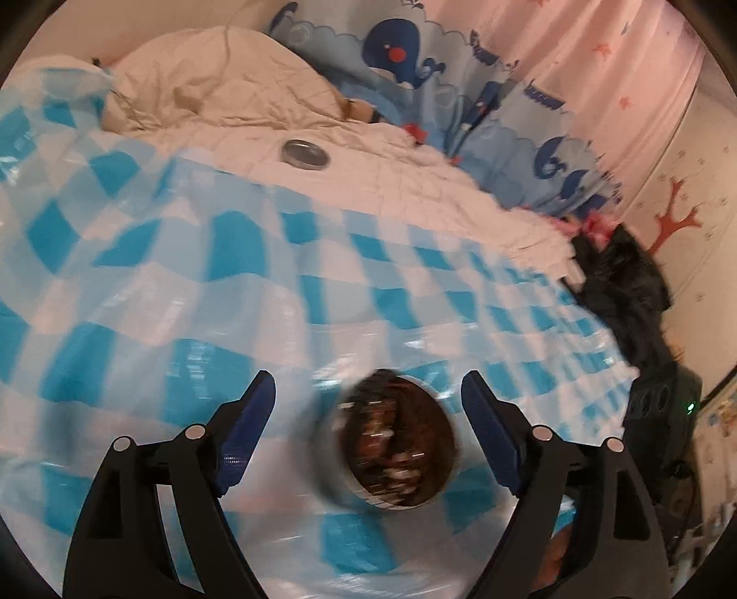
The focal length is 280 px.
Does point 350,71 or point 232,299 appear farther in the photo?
point 350,71

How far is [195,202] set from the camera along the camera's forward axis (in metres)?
0.208

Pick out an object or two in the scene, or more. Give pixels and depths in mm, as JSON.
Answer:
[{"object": "round silver metal tin", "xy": [396, 443], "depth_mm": 193}]

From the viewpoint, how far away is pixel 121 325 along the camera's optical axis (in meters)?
0.132

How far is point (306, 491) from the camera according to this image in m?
0.156

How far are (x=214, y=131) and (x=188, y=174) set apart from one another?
0.310 metres

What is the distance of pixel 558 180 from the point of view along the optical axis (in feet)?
3.015

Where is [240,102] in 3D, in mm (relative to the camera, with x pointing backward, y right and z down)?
(-496, -292, -461)

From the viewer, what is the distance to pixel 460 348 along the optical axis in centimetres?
29.6

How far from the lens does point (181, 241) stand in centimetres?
18.8

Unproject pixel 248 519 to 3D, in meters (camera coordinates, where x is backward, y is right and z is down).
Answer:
(-0.127, -0.074, 0.137)

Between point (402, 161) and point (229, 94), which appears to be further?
point (402, 161)

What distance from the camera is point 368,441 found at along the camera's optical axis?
0.615ft

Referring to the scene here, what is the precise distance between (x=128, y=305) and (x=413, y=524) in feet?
0.847

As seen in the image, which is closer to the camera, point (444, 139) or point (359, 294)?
point (359, 294)

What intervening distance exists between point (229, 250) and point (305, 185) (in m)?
0.269

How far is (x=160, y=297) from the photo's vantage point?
0.509 ft

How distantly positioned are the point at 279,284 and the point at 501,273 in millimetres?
454
